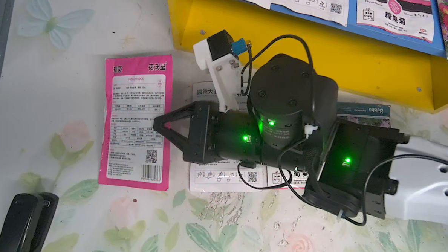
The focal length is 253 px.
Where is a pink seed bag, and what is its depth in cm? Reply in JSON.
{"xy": [134, 113], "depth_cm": 38.2}
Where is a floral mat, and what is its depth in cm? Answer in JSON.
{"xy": [244, 247], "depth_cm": 37.4}
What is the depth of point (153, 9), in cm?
46.0
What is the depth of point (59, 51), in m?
0.411
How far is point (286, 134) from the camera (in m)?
0.226
